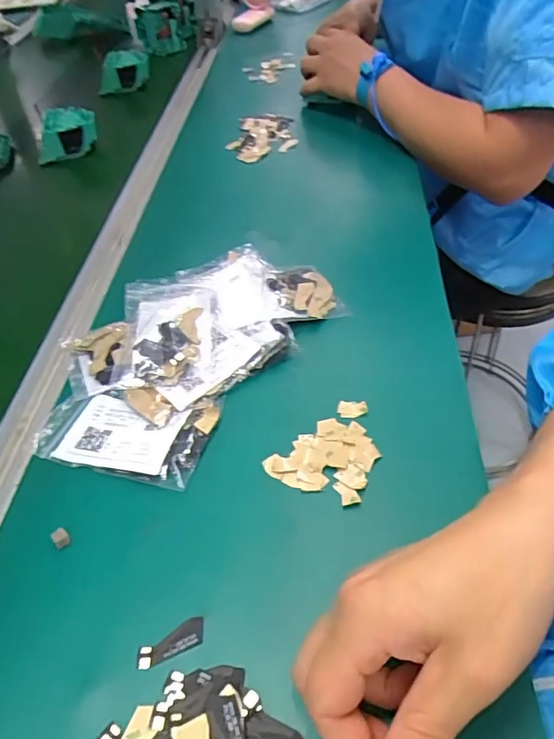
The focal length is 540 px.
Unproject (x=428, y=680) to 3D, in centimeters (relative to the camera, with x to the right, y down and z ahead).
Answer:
(5.8, 11.9, 20.7)

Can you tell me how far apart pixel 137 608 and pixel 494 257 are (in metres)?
0.61

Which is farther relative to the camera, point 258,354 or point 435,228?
point 435,228

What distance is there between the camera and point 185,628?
0.932 ft

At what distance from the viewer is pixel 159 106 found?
100.6 centimetres

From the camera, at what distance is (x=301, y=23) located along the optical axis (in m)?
1.07

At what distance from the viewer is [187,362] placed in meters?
0.40

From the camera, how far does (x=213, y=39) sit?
0.98 m

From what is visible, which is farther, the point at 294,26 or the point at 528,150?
the point at 294,26

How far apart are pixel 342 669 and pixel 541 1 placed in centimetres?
54.3

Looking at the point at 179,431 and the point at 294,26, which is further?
the point at 294,26

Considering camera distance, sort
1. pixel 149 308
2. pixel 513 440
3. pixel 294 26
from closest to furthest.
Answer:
pixel 149 308, pixel 294 26, pixel 513 440

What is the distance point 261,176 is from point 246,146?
1.79 inches

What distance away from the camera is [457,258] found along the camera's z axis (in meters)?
0.75

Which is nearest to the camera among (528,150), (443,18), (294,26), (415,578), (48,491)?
(415,578)

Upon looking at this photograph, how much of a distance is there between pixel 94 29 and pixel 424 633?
1212 millimetres

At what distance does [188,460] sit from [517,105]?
0.44 m

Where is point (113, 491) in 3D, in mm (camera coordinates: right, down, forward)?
(-103, 76, 340)

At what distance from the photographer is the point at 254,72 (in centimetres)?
86.9

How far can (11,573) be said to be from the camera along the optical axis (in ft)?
1.03

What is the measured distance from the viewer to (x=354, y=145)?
678 millimetres

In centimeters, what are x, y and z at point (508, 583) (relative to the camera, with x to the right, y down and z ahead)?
(9.2, 8.5, 21.4)

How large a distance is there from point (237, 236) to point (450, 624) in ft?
1.88
